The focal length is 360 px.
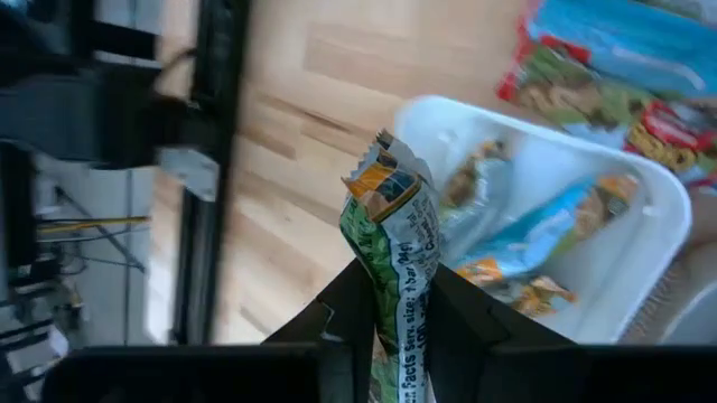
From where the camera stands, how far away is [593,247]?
216mm

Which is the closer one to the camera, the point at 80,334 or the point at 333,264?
the point at 333,264

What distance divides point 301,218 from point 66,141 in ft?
0.674

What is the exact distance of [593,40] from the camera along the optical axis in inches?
7.72

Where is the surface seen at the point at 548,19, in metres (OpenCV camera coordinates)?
(0.107, -0.106, 0.206)

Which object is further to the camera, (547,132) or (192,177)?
(192,177)

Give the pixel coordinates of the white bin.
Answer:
(672, 207)

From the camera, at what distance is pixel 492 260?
22.9 centimetres

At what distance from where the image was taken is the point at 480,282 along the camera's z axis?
0.239 metres

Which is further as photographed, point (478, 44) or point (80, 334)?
point (80, 334)

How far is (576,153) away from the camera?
0.699 ft

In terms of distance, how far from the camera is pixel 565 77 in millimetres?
206

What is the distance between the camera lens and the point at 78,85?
0.921 feet

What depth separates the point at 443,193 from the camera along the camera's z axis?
0.259 meters

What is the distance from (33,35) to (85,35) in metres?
0.064

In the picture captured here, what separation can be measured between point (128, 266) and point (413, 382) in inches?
122.78

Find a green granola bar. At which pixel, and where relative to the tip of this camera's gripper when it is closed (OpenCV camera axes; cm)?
(391, 242), offset (-0.3, -1.1, -2.9)

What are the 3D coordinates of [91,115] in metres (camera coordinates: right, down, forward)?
(-0.217, -0.071, 0.288)

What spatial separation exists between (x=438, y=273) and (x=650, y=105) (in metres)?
0.167
